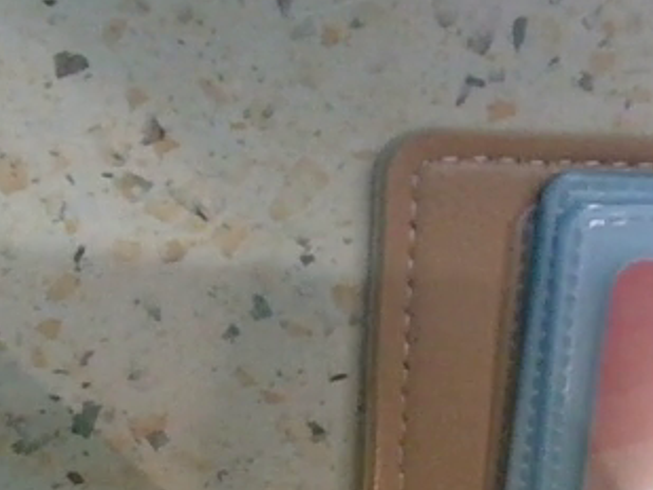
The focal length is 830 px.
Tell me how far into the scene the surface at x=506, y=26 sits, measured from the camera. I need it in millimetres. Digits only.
80
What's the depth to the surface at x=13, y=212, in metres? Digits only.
0.080
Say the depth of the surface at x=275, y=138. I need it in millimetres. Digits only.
80
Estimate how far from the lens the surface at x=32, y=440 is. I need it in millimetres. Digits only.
86
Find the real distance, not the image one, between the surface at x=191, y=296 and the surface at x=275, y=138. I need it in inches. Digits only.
0.7
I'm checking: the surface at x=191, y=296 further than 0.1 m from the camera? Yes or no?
No
